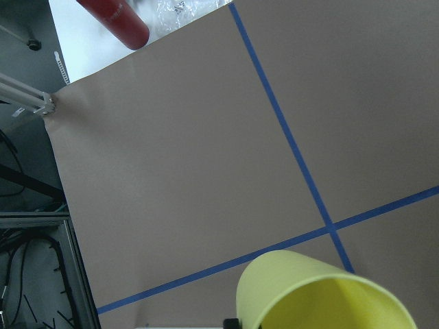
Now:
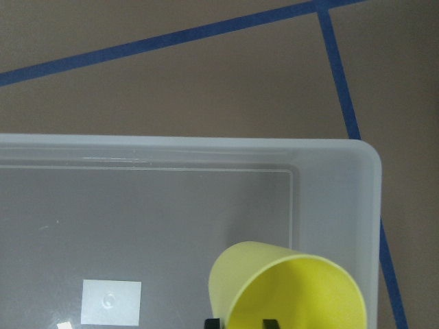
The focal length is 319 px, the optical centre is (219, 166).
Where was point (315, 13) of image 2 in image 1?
[327, 235]
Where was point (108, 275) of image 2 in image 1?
out of view
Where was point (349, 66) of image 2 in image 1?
[354, 265]
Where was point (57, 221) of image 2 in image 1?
out of view
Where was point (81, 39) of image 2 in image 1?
[202, 263]
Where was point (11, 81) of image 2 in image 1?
[171, 288]
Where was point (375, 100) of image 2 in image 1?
hidden
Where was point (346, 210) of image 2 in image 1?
out of view
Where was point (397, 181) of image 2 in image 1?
out of view
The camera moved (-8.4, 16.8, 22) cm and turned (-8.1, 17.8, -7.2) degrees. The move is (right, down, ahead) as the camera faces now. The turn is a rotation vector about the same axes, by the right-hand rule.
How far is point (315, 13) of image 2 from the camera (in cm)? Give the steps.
In image 1: (327, 235)
Lens distortion: small
With the camera's turn undone = (327, 235) rotated by (8.1, -17.8, 7.2) degrees = (217, 192)
Parallax in y = 192 - 13 = 179 px
Pixels from centre = 192 - 166 = 26 px
Depth = (focal length * move down - pixels from centre * move ahead) / parallax = (319 * 16.8 - 26 * 22) / 179 = (5359.2 - 572) / 179 = 4787.2 / 179 = 26.7 cm
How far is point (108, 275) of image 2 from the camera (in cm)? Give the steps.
In image 1: out of view, so can't triangulate
Estimated depth: about 25.1 cm
